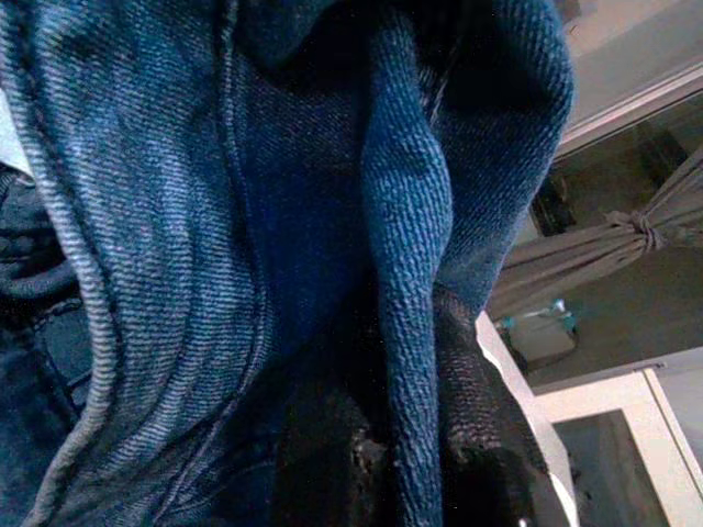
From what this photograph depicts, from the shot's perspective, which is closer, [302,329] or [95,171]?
[95,171]

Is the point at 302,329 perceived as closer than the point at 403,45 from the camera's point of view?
No

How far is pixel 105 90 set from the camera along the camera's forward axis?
0.060m

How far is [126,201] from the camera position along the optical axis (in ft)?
0.205

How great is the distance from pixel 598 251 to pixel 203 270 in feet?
4.578

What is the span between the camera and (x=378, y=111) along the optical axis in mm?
64

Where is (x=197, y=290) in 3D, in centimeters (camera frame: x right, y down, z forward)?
(-2.7, 0.5, 7.8)

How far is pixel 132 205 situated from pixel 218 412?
0.171 feet

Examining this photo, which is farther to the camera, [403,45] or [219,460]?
[219,460]

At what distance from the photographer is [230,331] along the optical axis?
88mm

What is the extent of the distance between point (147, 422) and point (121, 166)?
0.154ft

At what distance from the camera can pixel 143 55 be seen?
0.063 meters

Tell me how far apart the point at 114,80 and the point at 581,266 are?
140.1 centimetres

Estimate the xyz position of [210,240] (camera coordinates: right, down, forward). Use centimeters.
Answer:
(-2.6, -0.3, 8.0)

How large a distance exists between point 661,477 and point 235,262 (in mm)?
1033

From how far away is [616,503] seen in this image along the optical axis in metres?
0.850

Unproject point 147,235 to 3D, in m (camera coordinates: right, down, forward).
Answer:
(-0.030, -0.004, 0.066)

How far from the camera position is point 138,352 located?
68 millimetres

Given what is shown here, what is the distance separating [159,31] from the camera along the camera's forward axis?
0.064 metres

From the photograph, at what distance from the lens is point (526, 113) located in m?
0.071

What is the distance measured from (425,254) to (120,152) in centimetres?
4.5
